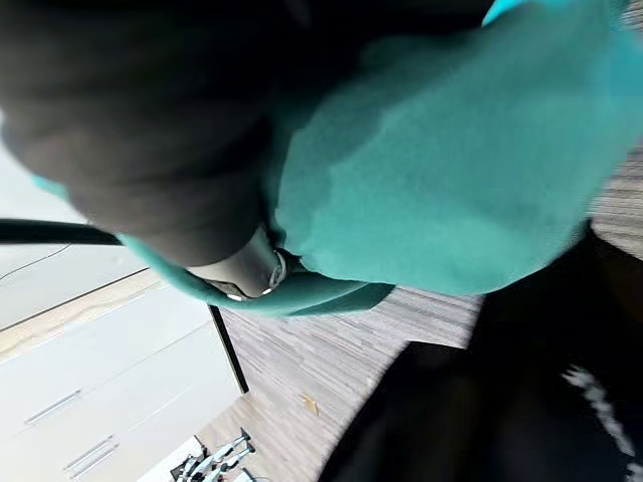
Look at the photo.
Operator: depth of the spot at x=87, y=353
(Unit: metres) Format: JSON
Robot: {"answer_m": 1.387}
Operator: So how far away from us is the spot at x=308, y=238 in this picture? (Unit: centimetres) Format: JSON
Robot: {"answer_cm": 9.5}
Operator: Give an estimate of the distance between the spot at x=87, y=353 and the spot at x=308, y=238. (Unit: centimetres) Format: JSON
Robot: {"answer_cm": 171.8}
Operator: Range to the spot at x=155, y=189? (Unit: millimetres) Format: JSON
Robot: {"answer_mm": 62}
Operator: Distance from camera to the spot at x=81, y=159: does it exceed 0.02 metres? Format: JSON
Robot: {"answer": true}
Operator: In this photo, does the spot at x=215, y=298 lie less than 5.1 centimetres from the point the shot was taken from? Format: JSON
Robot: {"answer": false}
